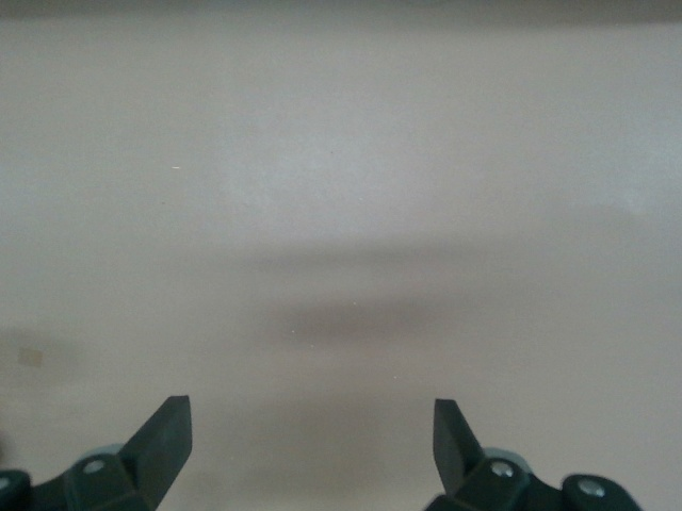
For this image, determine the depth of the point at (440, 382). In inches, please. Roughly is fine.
23 inches

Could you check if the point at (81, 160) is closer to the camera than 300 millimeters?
no

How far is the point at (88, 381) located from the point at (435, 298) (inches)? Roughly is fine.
19 inches

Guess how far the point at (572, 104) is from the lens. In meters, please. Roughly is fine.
0.53 meters

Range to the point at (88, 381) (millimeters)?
557 millimeters

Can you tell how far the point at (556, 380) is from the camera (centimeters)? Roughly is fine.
58 centimeters

